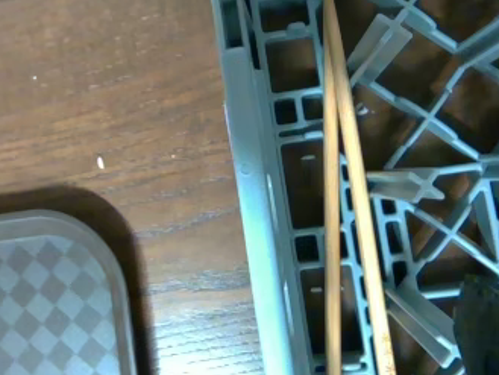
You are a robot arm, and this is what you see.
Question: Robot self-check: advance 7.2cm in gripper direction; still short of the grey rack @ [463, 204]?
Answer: yep

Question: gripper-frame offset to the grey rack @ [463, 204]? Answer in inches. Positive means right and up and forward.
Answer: [5, -2, 5]

